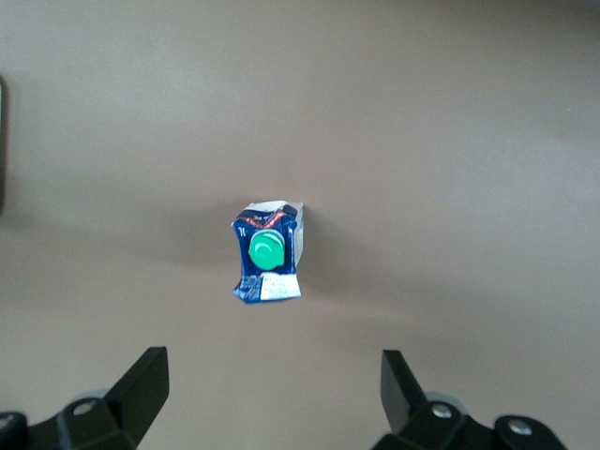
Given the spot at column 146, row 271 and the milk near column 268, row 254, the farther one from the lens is the spot at column 146, row 271.
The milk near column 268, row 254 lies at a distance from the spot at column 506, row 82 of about 0.404m.
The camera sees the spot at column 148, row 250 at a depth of 0.520m.
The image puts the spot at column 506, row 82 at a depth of 0.478m.
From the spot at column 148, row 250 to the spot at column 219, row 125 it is 0.206m.
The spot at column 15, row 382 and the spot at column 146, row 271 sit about 0.278m from each other.
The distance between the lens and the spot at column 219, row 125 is 0.493m.
